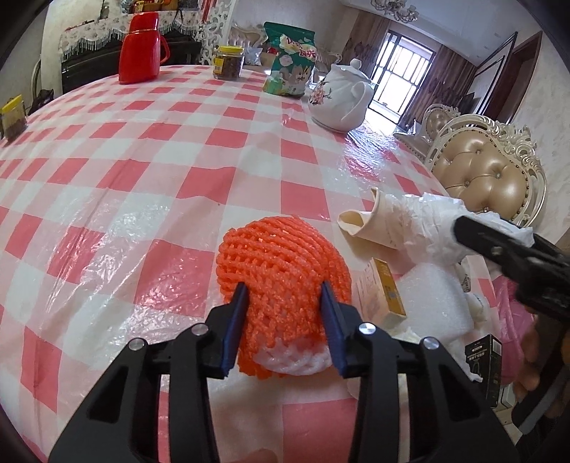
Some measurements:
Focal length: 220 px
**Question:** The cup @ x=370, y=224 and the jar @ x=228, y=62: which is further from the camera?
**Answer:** The jar, I'd say.

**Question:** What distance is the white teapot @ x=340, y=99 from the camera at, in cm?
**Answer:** Its depth is about 35.5 centimetres.

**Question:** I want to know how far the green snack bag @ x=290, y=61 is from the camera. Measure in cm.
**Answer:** It's 42.8 centimetres away.

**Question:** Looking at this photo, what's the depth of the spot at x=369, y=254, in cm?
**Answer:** 21.9 centimetres or so.

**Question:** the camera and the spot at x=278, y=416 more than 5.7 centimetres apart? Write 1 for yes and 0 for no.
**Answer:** 1

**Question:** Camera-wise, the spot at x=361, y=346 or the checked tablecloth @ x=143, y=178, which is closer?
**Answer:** The closer one is the spot at x=361, y=346.

